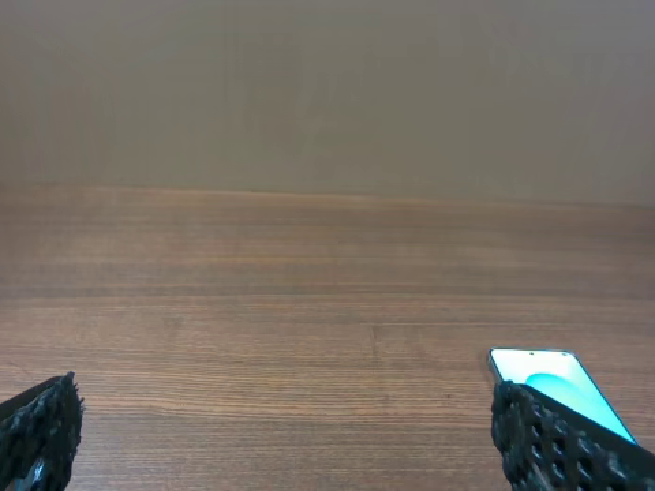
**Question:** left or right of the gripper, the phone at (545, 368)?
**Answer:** right

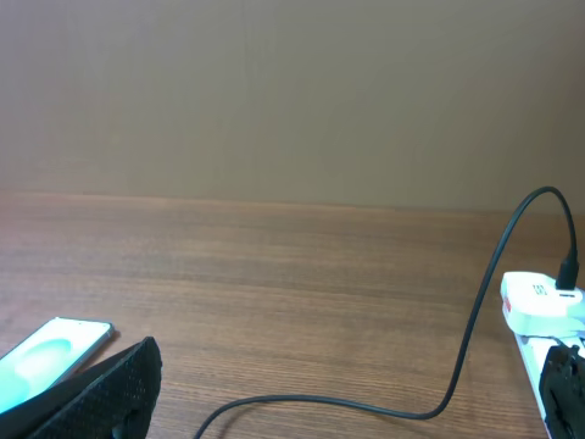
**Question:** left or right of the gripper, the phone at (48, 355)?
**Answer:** left

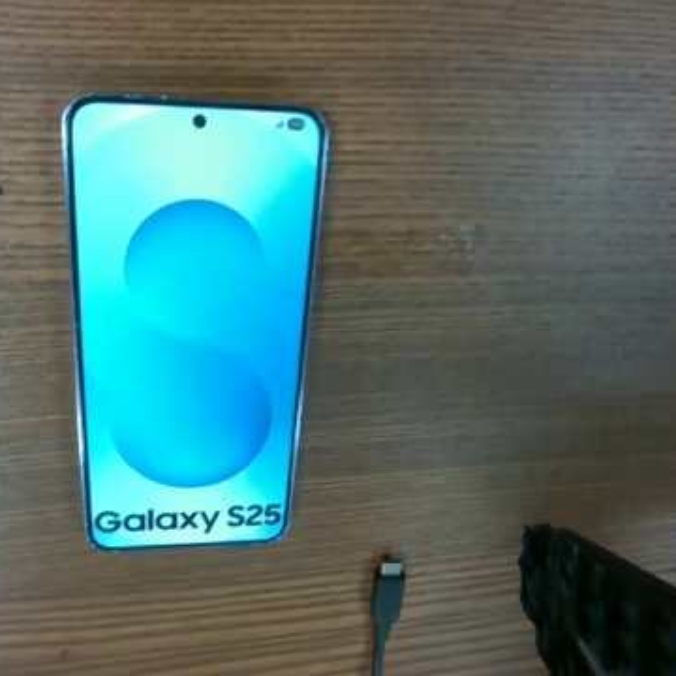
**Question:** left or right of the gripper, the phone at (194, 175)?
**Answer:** left

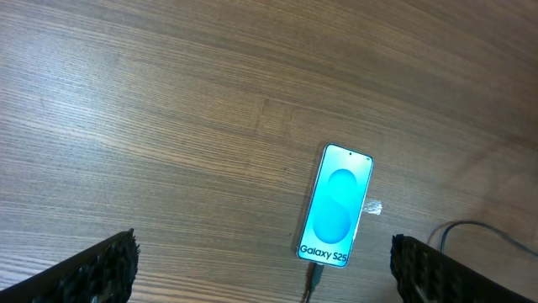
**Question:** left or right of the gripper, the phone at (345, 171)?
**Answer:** right

